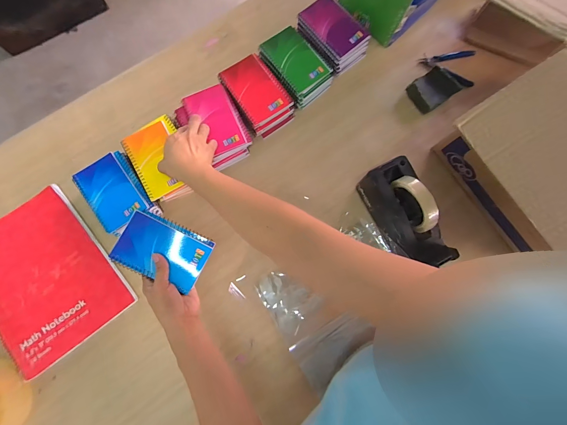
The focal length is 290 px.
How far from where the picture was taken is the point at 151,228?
457mm

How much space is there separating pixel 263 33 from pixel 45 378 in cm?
81.2

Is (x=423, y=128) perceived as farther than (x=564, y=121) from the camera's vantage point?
Yes

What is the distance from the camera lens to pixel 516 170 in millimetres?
337

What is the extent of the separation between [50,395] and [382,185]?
685 mm

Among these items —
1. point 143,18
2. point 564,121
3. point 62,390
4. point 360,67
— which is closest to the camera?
point 564,121

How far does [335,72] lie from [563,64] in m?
0.388

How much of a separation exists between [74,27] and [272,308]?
221.8 cm

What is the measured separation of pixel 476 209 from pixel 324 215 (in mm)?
300

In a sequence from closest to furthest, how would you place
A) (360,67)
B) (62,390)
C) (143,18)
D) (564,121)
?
(564,121) → (62,390) → (360,67) → (143,18)

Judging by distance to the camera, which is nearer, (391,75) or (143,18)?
(391,75)

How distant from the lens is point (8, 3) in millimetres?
1523

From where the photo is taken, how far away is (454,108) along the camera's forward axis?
2.127 ft

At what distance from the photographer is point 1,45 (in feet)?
5.446

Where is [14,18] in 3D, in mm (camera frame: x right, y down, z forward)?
(-1453, -1047, 1592)

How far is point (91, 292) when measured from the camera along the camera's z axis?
53.8 centimetres

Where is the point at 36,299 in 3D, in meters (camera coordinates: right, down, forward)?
(-0.440, 0.156, 0.526)

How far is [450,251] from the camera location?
0.503m

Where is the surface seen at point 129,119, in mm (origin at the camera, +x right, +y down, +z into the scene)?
(-325, -197, 621)

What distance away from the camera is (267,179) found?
0.599 m

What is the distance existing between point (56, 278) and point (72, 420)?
0.250m

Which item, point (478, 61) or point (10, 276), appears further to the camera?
point (478, 61)

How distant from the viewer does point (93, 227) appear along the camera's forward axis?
1.849ft
